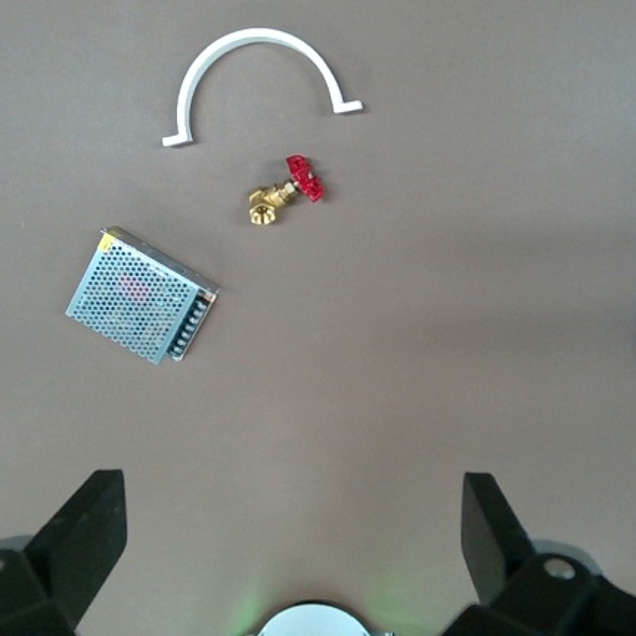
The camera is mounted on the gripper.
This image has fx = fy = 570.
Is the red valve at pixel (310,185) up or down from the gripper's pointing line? up
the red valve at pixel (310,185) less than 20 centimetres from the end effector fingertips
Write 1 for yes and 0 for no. 0
